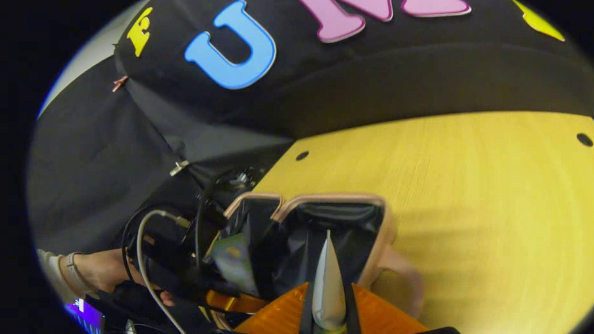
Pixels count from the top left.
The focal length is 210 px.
- Report the point-to-point distance between the point at (405, 59) and the point at (156, 145). [centimeters]
- 93.3 centimeters.
- farther from camera: the point at (310, 316) or the point at (307, 45)?
- The point at (307, 45).
- Work out how far the point at (444, 180) is from the camera's viewpoint. [centimeters]
- 32.4 centimeters.
- Compare the point at (156, 145) with the point at (405, 59): which one is closer to the camera?
- The point at (405, 59).
- So how far away from us is the point at (442, 105) in this picture? [centimeters]
- 44.7 centimeters.
- please estimate depth for the point at (439, 114)
[centimeters]
- 48.2 centimeters.
